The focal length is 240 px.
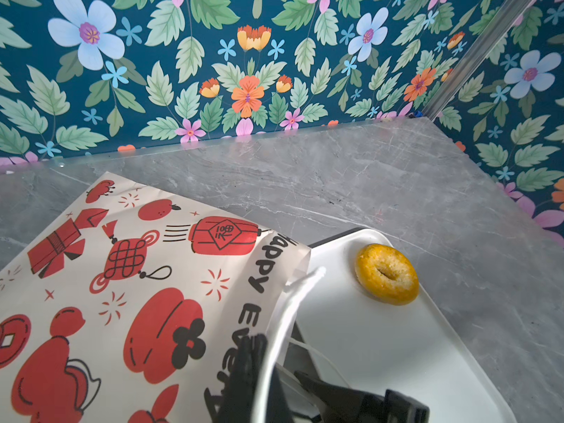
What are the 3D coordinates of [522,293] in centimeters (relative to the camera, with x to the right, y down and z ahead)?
(42.4, 13.6, 46.9)

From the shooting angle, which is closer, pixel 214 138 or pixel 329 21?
pixel 329 21

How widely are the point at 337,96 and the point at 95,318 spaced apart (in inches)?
24.25

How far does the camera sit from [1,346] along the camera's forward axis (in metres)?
0.128

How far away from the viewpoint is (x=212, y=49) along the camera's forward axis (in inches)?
15.52

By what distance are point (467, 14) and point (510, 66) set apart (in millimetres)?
164

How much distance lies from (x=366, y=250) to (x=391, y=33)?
1.455 ft

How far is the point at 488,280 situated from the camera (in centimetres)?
46.7

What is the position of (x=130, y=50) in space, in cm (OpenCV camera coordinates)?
(-23.4, -23.3, 34.1)

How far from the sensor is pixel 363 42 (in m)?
0.516

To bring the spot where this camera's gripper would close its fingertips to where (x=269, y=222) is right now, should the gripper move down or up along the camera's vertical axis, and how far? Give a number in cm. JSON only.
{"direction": "up", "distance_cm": 3.2}

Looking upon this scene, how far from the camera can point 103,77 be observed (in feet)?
1.144

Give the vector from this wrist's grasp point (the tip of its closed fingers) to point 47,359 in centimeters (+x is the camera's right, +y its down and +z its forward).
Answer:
(-12.7, 3.0, 3.0)

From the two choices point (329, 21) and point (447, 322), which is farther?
point (329, 21)

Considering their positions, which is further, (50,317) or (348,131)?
(348,131)

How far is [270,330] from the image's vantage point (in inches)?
3.08

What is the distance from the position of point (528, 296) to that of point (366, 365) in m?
0.357

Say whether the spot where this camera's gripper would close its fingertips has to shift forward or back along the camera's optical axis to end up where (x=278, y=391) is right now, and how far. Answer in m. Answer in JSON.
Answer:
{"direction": "back", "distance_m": 0.027}

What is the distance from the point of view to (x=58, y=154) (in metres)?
0.397

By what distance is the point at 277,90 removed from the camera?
1.672 feet

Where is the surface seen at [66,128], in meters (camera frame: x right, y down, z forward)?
(-0.380, -0.137, 0.374)

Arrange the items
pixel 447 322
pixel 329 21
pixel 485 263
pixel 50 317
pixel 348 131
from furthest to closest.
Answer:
pixel 348 131 > pixel 485 263 > pixel 329 21 > pixel 447 322 > pixel 50 317

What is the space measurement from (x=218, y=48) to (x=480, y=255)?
604 millimetres

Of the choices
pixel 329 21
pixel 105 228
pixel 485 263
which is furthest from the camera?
pixel 485 263

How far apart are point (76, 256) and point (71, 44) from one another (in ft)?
1.053

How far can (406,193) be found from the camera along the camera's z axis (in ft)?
1.799

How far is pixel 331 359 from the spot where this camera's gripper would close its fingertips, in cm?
27.3
